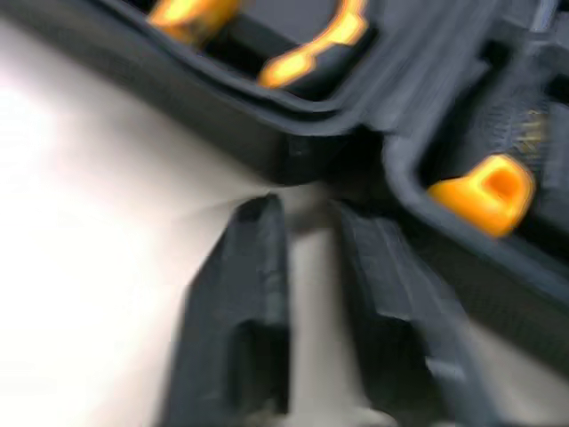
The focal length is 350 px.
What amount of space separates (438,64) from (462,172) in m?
0.04

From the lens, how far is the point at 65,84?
10.9cm

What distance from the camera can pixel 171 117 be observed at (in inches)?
4.23

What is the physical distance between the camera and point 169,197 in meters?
0.09

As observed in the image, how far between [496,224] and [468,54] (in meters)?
0.06

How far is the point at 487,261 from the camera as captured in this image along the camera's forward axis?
0.07 meters

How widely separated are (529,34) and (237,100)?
10.2 centimetres

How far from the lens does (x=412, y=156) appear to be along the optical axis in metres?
0.08

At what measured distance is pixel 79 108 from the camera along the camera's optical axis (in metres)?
0.10

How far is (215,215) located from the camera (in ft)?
0.30

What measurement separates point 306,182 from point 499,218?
0.05 m

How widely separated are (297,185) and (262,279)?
4.8cm

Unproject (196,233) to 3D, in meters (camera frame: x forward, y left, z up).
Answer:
(0.089, 0.022, -0.006)

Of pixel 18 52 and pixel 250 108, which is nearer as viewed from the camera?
pixel 250 108

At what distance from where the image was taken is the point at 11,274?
8.1 cm

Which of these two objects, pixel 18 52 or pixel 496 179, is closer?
pixel 496 179

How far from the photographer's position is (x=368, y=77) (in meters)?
0.09

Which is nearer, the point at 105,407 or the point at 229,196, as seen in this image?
the point at 105,407

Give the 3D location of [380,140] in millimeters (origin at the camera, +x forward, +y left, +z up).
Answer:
(86, -23, 17)

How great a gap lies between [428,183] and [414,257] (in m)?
0.03

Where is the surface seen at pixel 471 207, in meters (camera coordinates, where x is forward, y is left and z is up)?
(0.075, -0.041, 0.001)
